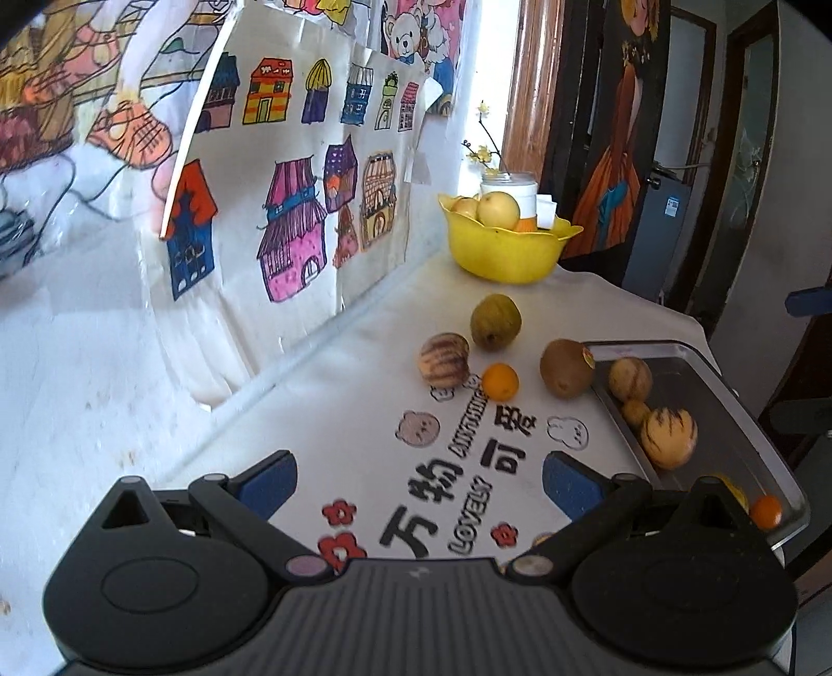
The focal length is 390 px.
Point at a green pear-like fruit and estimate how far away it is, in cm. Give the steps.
Pixel: (495, 321)
Edge pixels: (476, 305), (512, 341)
Apparent size = √((512 - 476)² + (341 - 305)²) = 51 px
Actual size ≈ 5.3 cm
Depth = focal length · actual size / apparent size = 390 · 5.3 / 51 = 40.5 cm
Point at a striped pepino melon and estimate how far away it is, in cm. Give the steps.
Pixel: (443, 360)
Edge pixels: (443, 333), (443, 389)
Apparent size = 389 - 333 = 56 px
Actual size ≈ 4.9 cm
Depth = focal length · actual size / apparent size = 390 · 4.9 / 56 = 34.1 cm
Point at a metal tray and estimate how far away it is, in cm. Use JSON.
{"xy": [728, 395], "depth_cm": 34.7}
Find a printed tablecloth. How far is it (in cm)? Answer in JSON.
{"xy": [333, 395], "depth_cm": 32.2}
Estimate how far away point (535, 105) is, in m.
0.51
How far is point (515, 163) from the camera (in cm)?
58.2
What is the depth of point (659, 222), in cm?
155.7
